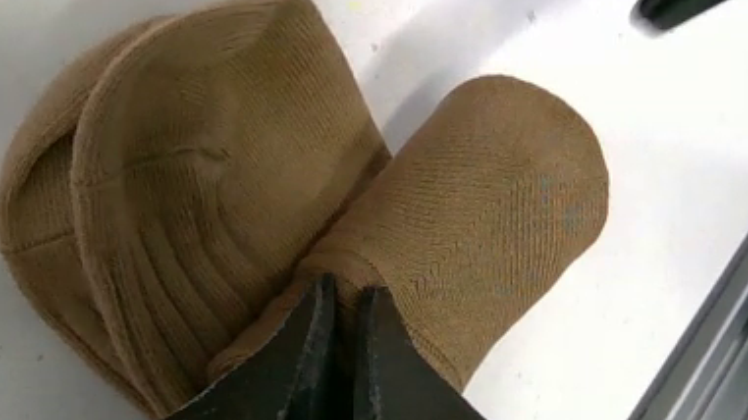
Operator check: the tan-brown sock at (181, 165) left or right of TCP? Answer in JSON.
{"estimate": "left"}
